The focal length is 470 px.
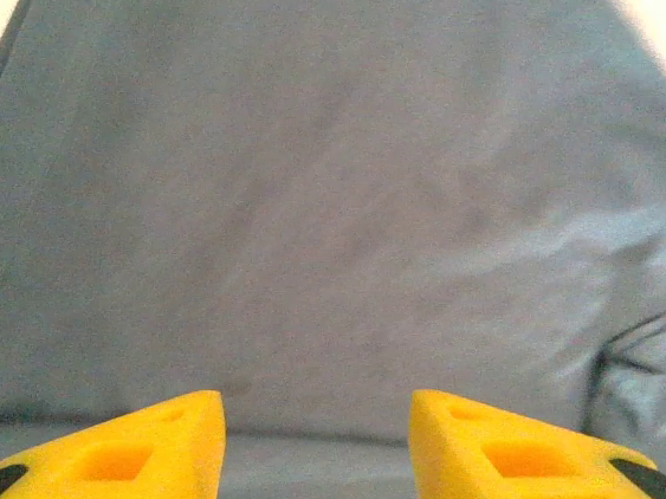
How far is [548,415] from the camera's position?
0.959 feet

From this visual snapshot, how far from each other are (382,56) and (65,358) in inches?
6.85

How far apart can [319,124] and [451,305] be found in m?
0.115

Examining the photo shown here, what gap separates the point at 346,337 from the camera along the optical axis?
21.3 centimetres

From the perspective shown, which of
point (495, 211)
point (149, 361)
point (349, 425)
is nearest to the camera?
point (149, 361)

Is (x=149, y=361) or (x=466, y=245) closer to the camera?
(x=149, y=361)

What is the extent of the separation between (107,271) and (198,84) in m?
0.075

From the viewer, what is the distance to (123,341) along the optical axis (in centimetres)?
16.7

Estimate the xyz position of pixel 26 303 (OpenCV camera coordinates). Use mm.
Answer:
(-102, 18, 150)

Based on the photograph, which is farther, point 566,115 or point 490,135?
point 566,115

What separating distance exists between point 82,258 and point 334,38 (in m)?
0.130

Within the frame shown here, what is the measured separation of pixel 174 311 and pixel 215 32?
4.15 inches

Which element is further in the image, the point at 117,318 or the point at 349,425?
the point at 349,425

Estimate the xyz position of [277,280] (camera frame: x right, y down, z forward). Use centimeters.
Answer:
(-2.3, 1.3, 19.3)

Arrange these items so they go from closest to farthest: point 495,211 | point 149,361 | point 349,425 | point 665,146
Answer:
point 149,361 < point 349,425 < point 495,211 < point 665,146

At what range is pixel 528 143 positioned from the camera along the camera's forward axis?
0.253 m

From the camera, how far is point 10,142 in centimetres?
14.2

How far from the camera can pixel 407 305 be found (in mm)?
228

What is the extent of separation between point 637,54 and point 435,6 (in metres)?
0.158

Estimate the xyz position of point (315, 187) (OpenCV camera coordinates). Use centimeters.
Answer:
(-0.8, -2.6, 19.5)

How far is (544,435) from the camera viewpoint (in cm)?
7.2

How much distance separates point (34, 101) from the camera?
5.63 inches

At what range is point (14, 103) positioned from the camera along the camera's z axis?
0.141 metres
